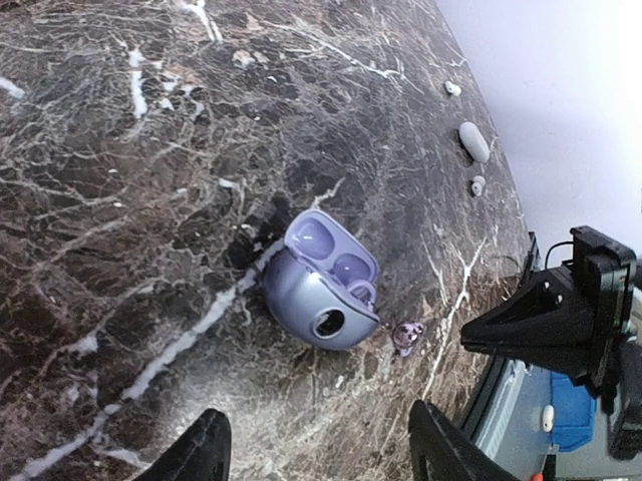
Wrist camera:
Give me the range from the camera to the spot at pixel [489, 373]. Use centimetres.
34.5 centimetres

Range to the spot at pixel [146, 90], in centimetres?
13.5 centimetres

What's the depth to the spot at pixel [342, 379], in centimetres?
18.4 centimetres

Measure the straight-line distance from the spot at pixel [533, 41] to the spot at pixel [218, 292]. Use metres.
0.793 metres

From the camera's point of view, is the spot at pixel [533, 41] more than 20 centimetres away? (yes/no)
yes

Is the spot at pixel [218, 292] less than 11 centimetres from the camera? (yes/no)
no

